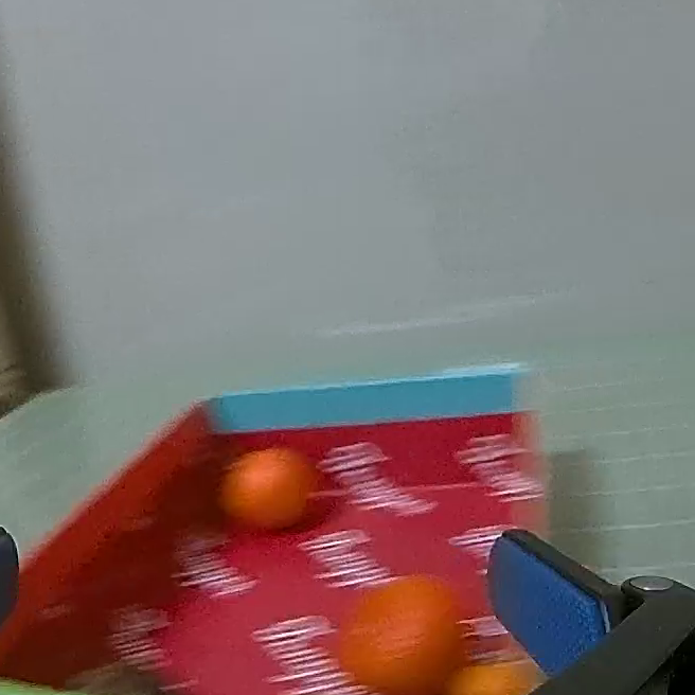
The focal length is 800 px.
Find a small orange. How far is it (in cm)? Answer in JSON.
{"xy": [265, 487], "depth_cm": 35.6}
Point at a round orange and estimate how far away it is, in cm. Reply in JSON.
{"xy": [401, 636], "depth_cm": 21.9}
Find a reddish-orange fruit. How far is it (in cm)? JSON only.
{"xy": [482, 689], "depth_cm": 20.2}
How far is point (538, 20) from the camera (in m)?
0.528
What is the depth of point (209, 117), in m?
0.653
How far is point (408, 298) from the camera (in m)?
0.628
